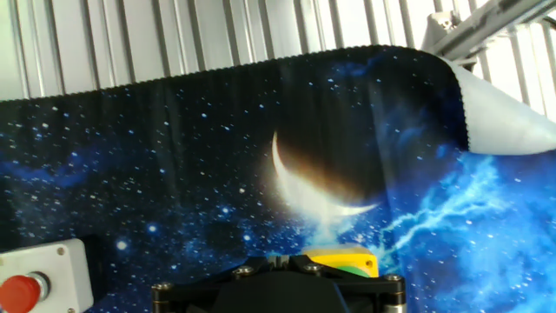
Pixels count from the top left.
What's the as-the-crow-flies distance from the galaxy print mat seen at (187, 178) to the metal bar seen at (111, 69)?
Measured point to point, the galaxy print mat seen at (187, 178) and the metal bar seen at (111, 69) are 5.9 inches apart.
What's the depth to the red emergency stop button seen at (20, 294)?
From the viewpoint of this photo, the red emergency stop button seen at (20, 294) is 13.5 inches away.
